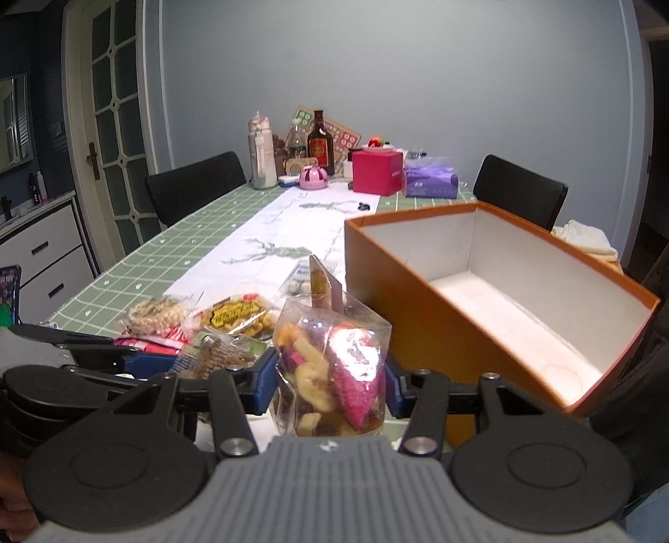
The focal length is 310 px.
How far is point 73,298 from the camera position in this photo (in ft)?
1.45

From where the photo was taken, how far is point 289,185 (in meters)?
0.99

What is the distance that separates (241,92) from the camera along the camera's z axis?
1.05 metres

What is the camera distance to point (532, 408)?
0.07 metres

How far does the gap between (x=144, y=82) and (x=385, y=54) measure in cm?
108.3

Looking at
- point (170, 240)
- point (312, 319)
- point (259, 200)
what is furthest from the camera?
point (259, 200)

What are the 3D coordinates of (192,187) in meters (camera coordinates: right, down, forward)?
(-0.443, -0.304, 0.907)

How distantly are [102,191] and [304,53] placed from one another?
1.55 metres

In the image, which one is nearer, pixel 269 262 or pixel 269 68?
pixel 269 262

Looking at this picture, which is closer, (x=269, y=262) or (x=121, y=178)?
(x=269, y=262)

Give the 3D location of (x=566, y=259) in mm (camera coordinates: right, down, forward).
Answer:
(267, -25, 281)

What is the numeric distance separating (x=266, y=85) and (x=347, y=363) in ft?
4.01

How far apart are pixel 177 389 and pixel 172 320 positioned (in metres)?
0.31

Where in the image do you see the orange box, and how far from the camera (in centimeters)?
(418, 309), 23.6 centimeters

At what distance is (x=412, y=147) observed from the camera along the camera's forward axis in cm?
103.5

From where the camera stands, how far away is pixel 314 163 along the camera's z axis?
1.07 meters

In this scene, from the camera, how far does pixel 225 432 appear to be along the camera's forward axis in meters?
0.06

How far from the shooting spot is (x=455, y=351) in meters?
0.20
